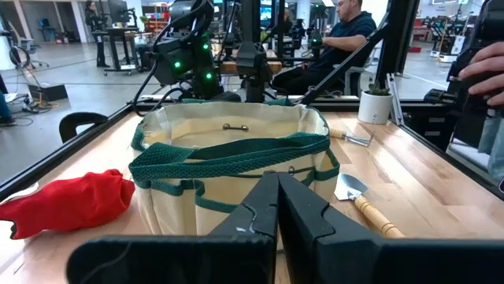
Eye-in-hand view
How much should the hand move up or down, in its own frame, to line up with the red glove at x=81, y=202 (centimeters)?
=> The gripper's vertical error to the red glove at x=81, y=202, expressed in its own frame, is 11.8 centimeters down.
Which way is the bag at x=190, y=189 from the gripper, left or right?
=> Pretty sure it's left.
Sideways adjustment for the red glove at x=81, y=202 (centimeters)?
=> Something like 22.3 centimeters to the left.
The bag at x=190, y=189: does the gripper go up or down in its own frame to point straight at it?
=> In gripper coordinates, the vertical direction toward the bag at x=190, y=189 is down.
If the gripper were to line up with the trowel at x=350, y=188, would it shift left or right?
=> I'd say right.
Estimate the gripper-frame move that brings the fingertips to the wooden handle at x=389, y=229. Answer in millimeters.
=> Move 144 millimeters to the right, 135 millimeters down and 143 millimeters forward.
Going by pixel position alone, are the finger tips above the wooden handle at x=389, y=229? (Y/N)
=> Y.
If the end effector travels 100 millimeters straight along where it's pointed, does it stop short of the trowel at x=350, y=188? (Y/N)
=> Y
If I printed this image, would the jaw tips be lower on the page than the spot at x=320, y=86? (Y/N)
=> Y.
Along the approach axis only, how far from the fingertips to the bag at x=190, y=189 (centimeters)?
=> 6.8 centimeters.
